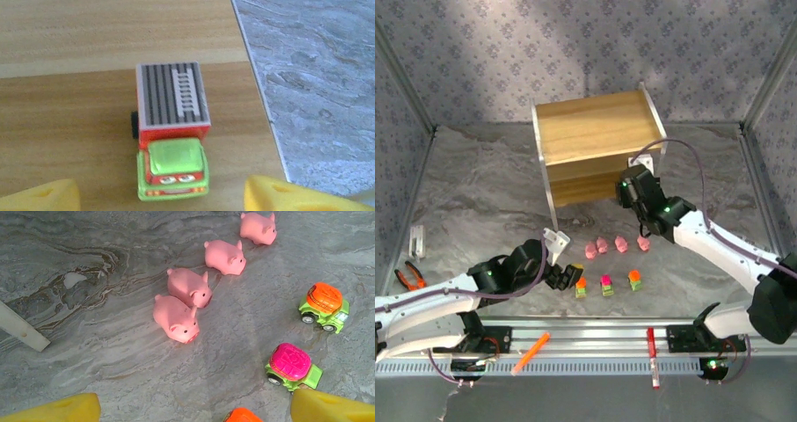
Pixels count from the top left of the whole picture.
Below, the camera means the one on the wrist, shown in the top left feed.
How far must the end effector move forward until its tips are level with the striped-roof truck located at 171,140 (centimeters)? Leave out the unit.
1.8
